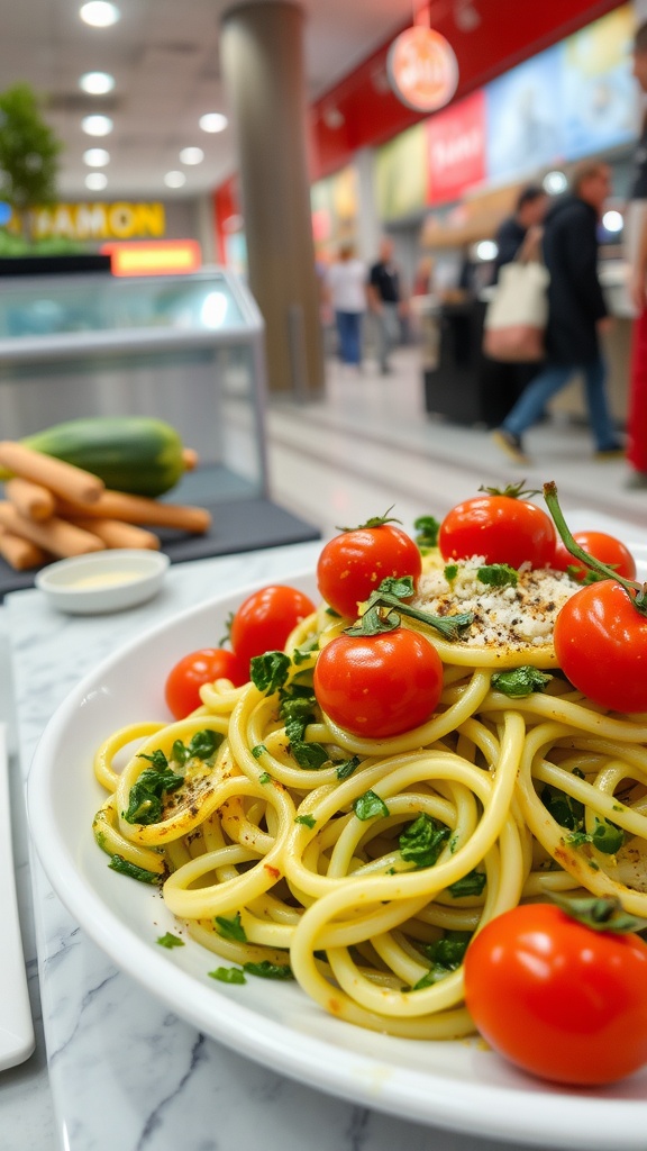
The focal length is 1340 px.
Estimate the camera's range to the small white bowl.
849 mm
How wide is the breadstick near (x=142, y=511), for grasping purposes?
20 mm
What is the longest dimension of the small white bowl?
79 mm
